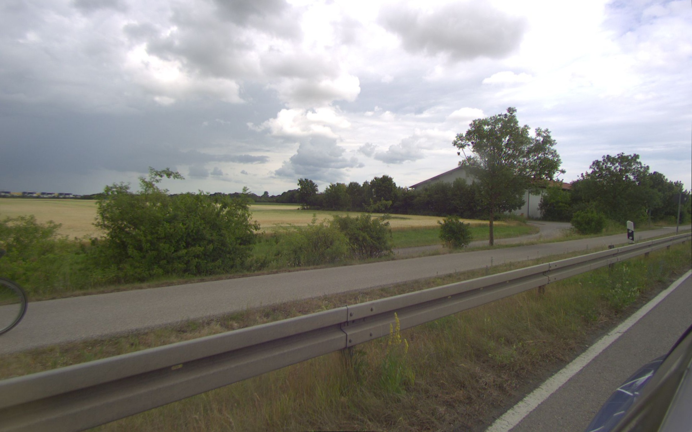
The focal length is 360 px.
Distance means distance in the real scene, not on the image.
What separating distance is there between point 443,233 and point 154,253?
12992 millimetres

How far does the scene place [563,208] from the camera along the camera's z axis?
58720 millimetres

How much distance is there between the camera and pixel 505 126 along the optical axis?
16989mm

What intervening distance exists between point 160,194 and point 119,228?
119 centimetres

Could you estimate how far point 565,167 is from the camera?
1651 cm

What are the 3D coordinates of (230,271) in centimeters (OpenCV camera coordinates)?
(-280, 144, 904)

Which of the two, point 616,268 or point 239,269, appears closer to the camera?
point 616,268

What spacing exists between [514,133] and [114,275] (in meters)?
16.2

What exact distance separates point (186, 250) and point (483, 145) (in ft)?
46.9

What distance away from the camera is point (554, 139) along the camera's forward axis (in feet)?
57.0

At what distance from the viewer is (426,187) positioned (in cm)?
6740

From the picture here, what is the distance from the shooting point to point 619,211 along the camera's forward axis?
4000 centimetres

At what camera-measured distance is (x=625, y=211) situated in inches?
1539

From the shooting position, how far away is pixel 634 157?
41.9 m

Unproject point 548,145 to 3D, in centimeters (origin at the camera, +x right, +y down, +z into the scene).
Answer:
(977, -301, 1688)

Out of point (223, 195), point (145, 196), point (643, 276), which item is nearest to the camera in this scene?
point (643, 276)

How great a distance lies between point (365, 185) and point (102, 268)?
238ft

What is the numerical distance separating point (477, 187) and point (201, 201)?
1446cm

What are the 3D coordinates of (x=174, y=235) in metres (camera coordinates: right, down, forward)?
(-3.82, 0.53, 8.21)

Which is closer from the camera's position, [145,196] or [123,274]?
[123,274]

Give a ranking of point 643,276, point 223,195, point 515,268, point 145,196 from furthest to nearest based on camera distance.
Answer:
point 515,268 > point 223,195 > point 145,196 > point 643,276

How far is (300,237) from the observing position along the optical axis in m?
11.2

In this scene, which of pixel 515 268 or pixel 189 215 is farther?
pixel 515 268
